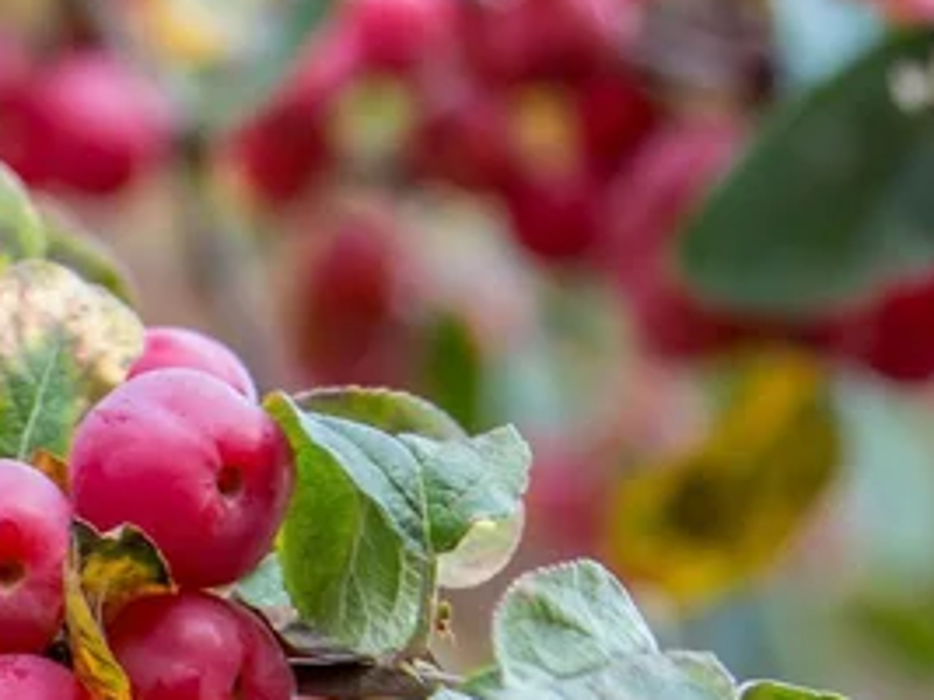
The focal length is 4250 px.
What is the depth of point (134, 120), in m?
0.624
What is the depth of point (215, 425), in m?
0.347
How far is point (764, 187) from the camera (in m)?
0.542
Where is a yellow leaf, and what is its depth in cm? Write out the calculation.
Position in the image: (732, 488)
Opposite edges: (645, 579), (823, 383)
Size in pixels = √((823 - 645)² + (579 - 383)²) = 265 px
Physical size ≈ 3.8 cm
Distance from the camera = focal length · physical size / size in pixels = 4250 · 3.8 / 265 = 60.9 cm
